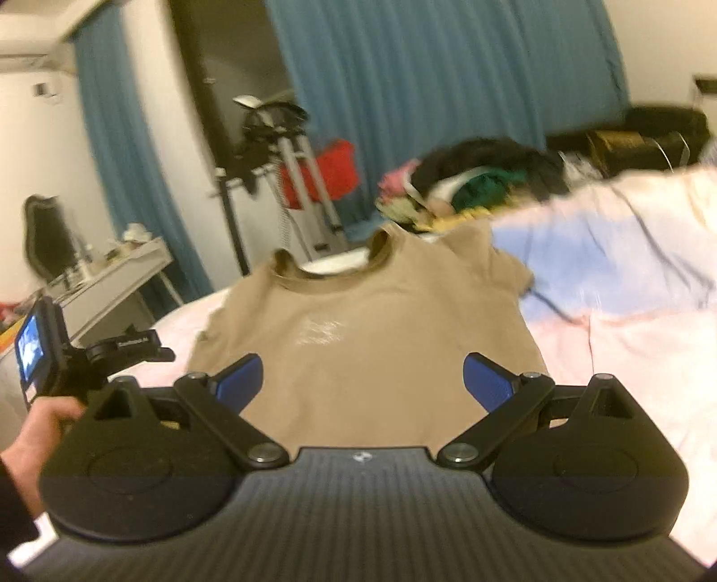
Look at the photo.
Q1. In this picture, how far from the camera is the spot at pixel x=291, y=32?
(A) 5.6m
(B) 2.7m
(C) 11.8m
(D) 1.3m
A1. D

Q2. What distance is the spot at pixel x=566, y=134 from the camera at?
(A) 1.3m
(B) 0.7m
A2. A

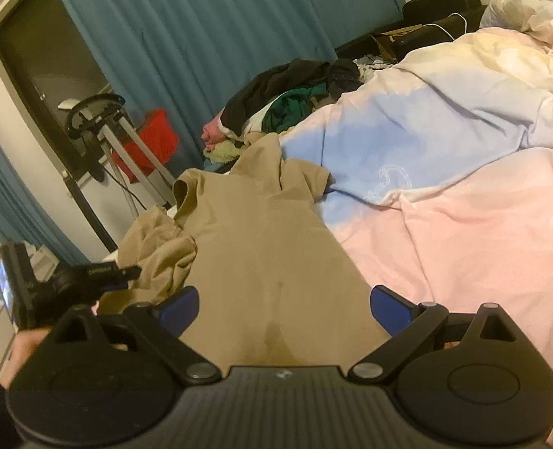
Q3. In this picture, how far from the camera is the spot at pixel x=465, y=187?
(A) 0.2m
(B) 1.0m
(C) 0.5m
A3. A

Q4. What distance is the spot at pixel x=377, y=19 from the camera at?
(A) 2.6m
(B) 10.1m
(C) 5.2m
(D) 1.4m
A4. D

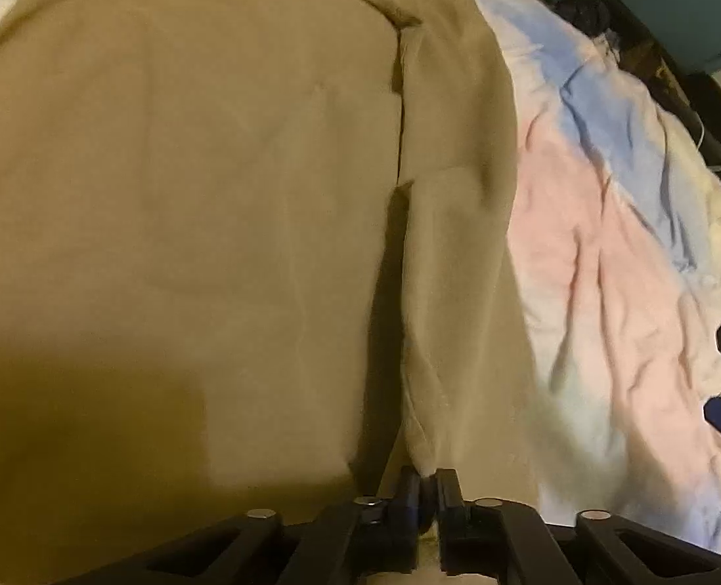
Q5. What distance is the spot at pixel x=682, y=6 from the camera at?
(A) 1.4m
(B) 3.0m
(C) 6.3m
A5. A

